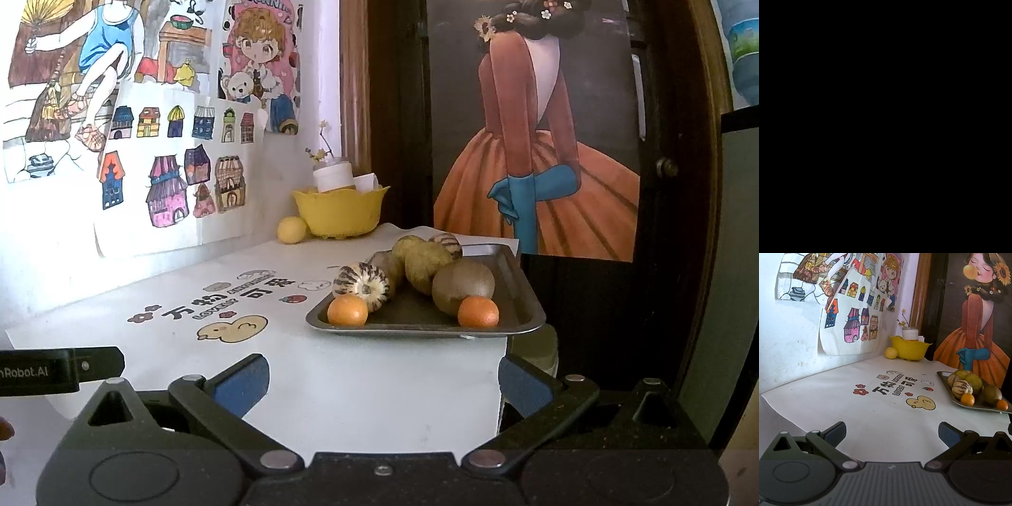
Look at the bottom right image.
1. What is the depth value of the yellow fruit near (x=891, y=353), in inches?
The camera is 25.4 in from the yellow fruit near (x=891, y=353).
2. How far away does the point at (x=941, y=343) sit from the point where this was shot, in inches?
About 37.3 in.
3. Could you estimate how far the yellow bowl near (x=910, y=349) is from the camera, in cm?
Approximately 64.8 cm.
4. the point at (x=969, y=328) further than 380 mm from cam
Yes
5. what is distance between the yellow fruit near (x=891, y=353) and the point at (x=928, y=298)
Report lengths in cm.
Just about 59.8 cm.
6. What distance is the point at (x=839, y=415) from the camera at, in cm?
Maybe 20.0 cm.
